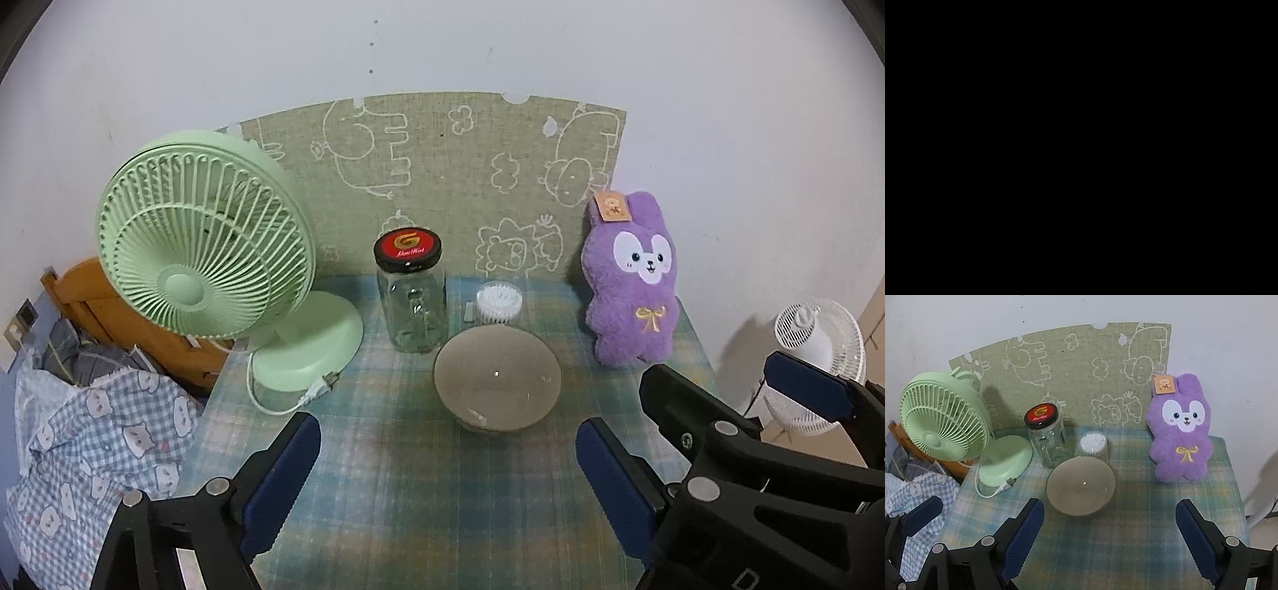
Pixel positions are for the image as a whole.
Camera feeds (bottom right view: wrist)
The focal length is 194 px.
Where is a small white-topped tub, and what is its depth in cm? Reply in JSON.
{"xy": [1094, 446], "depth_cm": 38.4}
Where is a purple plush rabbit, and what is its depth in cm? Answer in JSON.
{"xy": [1180, 435], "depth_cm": 34.4}
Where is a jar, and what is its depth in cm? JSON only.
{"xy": [1046, 438], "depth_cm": 36.0}
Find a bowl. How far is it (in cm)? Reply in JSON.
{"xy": [1080, 487], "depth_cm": 37.0}
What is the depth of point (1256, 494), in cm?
68.6
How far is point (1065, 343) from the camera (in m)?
0.352
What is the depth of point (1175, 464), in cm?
35.8
